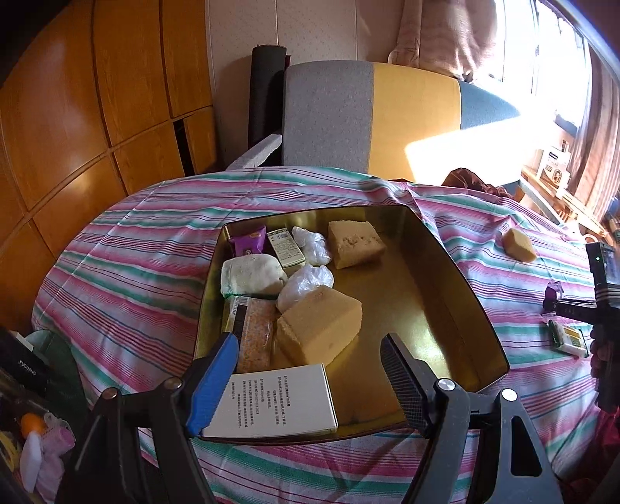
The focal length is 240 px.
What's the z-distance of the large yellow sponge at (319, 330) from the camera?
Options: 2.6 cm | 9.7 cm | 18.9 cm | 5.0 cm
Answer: 18.9 cm
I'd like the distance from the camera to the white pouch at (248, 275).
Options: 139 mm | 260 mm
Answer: 260 mm
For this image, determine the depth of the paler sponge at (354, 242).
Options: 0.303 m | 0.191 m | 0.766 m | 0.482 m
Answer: 0.303 m
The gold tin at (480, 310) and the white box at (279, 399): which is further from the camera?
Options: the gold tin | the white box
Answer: the gold tin
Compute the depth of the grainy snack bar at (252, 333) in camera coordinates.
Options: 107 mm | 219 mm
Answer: 219 mm
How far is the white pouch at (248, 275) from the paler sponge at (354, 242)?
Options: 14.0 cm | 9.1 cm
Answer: 14.0 cm
